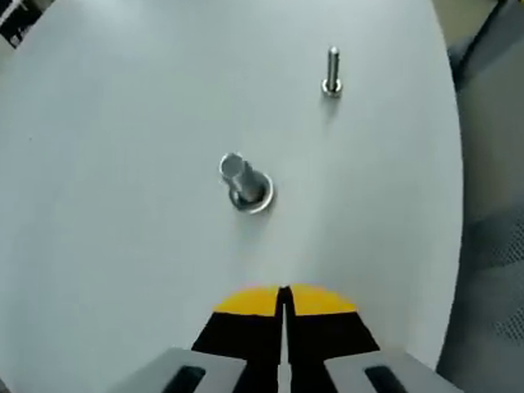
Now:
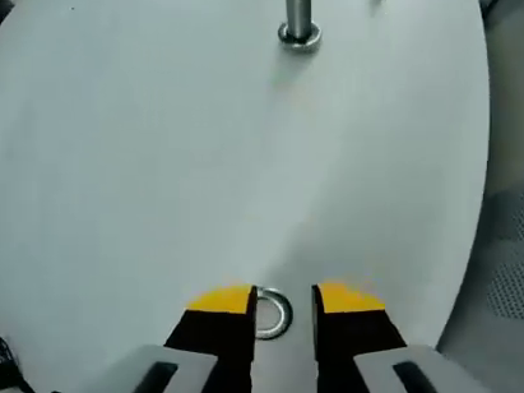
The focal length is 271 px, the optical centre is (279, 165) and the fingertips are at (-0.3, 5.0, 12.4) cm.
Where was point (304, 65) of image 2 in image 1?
[263, 223]
